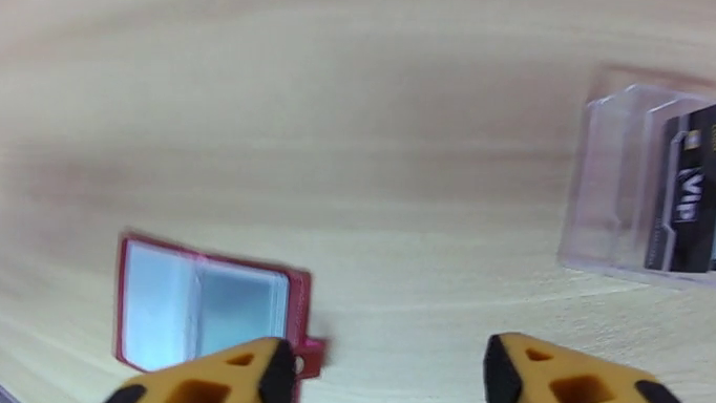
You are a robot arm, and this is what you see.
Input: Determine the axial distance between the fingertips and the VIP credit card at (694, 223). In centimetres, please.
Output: Still 8.5 centimetres.
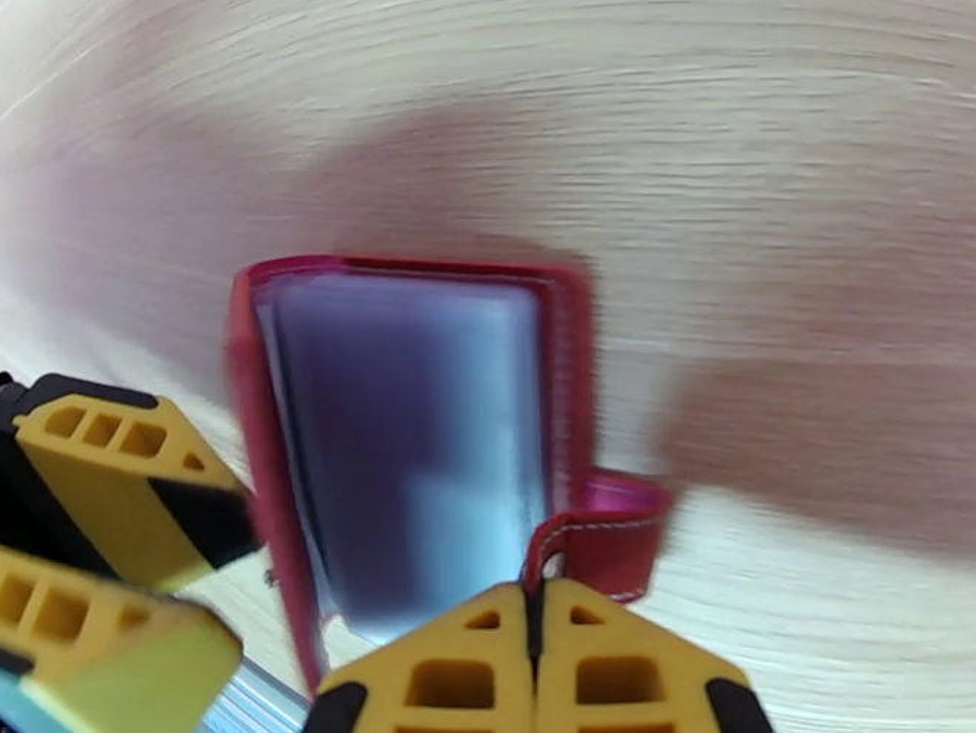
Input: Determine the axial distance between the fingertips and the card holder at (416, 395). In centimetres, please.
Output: Still 4.3 centimetres.
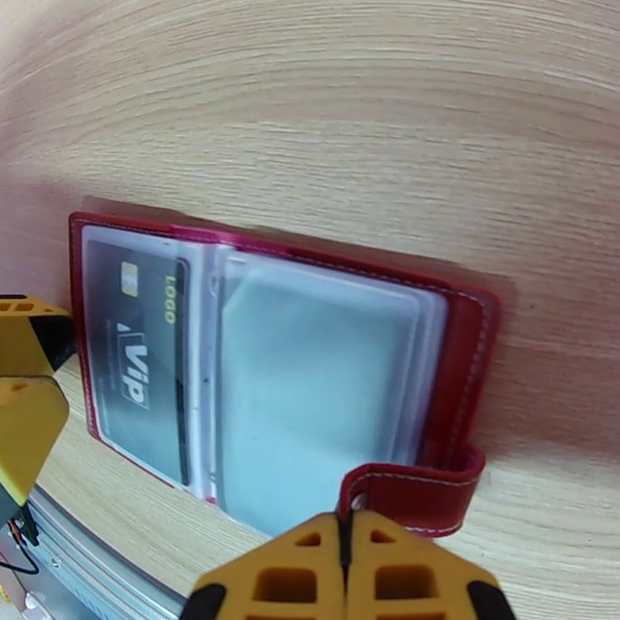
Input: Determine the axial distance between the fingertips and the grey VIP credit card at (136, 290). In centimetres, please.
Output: Still 6.7 centimetres.
